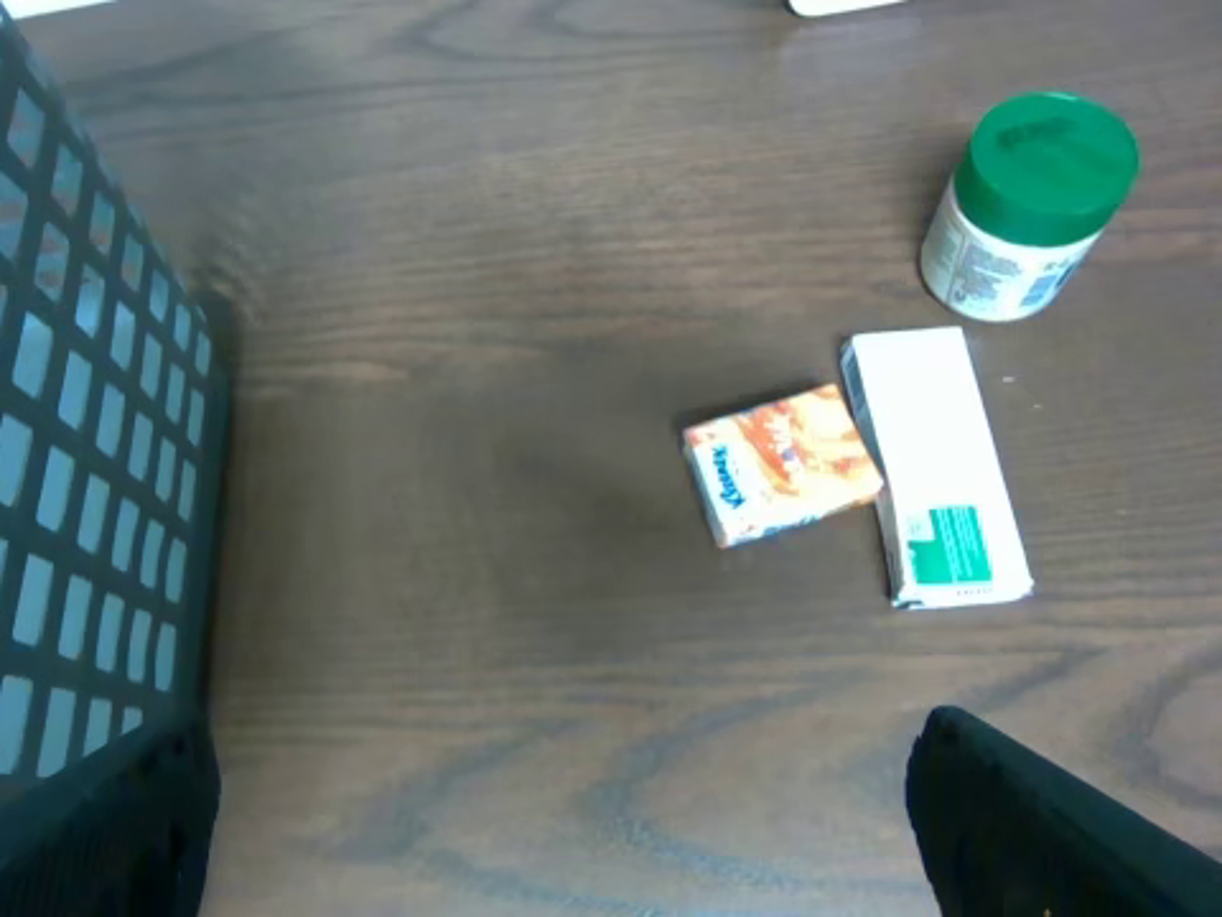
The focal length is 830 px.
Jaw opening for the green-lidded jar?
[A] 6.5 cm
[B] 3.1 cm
[A] 6.5 cm
